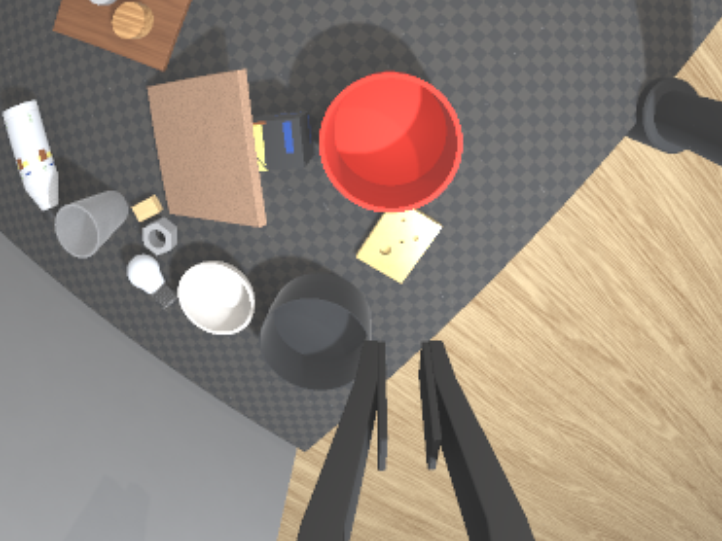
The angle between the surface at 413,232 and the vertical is 89 degrees.
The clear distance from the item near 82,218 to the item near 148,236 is 0.031 m.
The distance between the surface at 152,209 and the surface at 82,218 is 0.094 m.
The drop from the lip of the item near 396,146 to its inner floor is 0.081 m.
